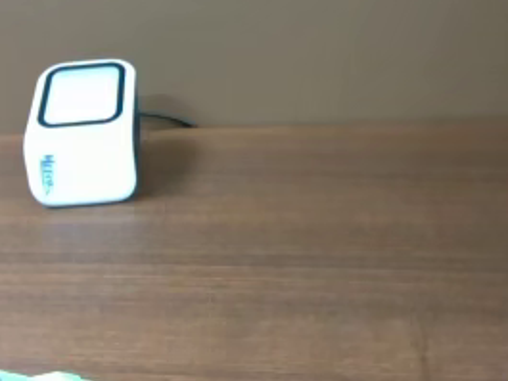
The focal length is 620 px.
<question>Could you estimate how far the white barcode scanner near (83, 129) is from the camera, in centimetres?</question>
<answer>50.8</answer>
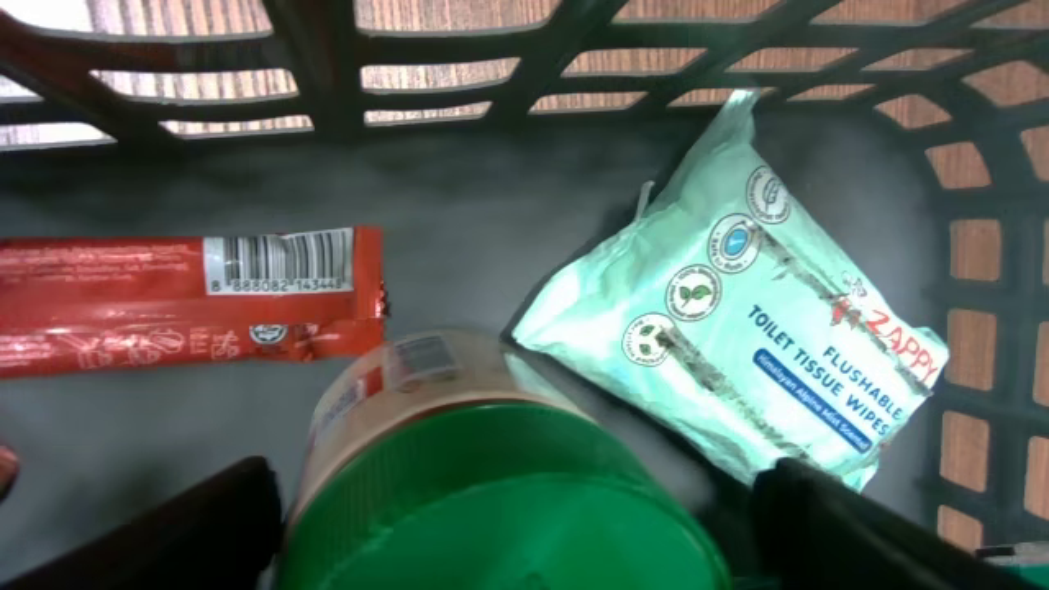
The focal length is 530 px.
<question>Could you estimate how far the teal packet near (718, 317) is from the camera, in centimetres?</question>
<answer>13.3</answer>
